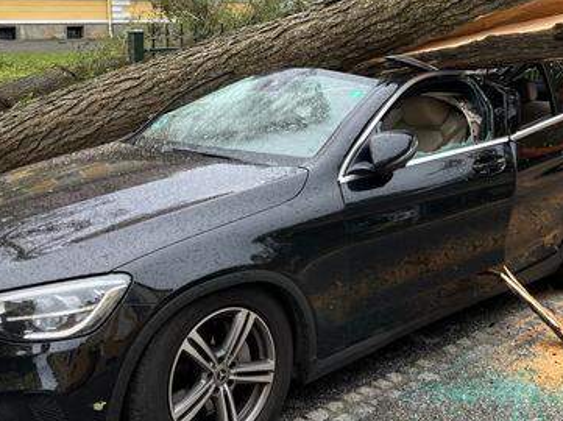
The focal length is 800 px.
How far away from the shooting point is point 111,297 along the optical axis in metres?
2.63

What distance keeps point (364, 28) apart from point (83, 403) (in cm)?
323

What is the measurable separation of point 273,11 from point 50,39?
20109 mm

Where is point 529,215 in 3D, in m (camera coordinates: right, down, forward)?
(1.31, 0.03, 4.17)

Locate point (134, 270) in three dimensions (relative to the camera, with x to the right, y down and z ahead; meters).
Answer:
(-0.47, 0.19, 2.68)

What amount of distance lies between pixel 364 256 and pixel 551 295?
200 centimetres

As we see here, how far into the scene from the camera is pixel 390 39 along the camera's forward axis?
4995 mm

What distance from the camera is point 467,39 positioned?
469cm

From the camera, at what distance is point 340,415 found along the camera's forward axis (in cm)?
345

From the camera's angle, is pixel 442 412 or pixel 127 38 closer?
pixel 442 412

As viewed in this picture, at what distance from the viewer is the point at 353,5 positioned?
5.20m

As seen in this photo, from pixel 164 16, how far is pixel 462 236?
8.30 metres

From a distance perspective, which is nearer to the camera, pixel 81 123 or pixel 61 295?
pixel 61 295

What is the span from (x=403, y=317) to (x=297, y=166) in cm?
87

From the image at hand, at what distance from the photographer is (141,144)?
4.02 meters

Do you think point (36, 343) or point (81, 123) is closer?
point (36, 343)

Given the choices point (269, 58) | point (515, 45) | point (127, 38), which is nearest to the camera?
point (515, 45)

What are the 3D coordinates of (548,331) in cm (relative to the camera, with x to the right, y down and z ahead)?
(145, 65, 431)

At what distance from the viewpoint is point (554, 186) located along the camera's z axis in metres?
4.31

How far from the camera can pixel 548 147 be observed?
4274 millimetres

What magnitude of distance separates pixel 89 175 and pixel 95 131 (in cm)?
200

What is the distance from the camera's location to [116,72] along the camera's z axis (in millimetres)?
5905

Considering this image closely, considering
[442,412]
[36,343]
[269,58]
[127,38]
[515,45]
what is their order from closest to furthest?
[36,343]
[442,412]
[515,45]
[269,58]
[127,38]
